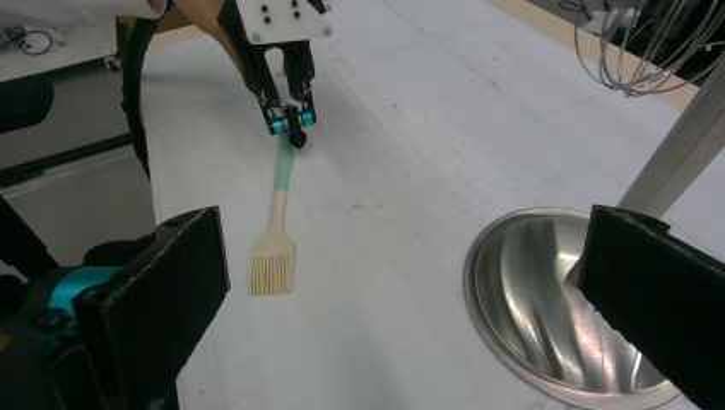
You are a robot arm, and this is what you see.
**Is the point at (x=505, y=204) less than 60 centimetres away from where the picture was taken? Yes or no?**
yes

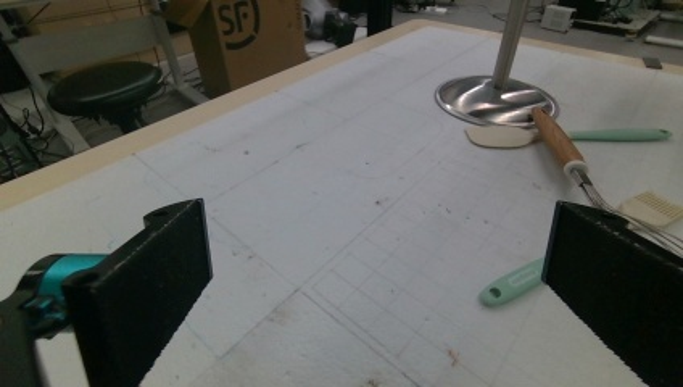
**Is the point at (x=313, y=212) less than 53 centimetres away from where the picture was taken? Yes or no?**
yes

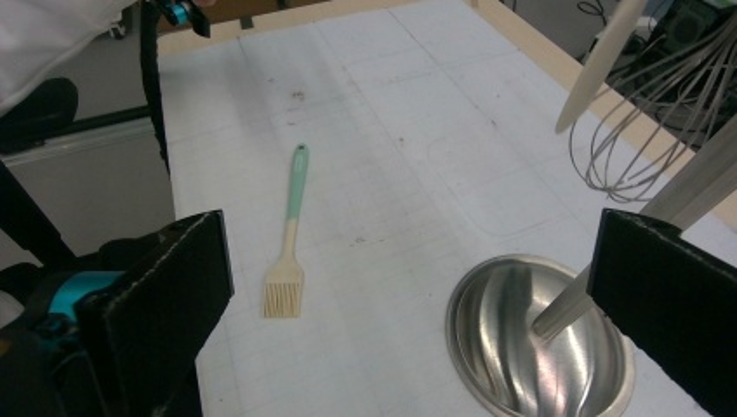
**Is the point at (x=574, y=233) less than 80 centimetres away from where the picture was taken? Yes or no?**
yes

